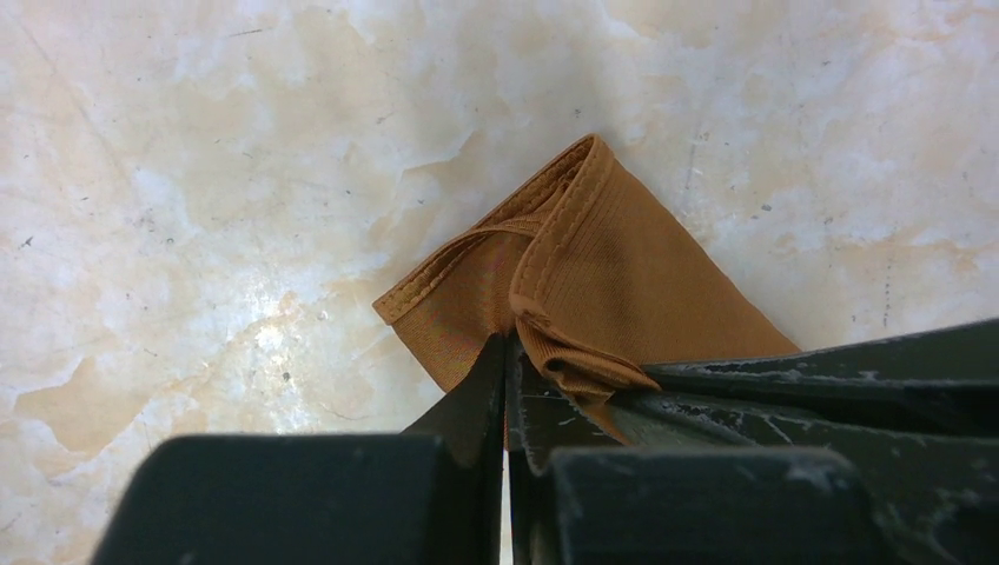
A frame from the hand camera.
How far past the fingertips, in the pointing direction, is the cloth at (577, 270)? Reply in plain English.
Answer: I'd say 5 millimeters.
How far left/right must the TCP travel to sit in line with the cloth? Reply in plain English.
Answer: Should be 18 millimeters right.
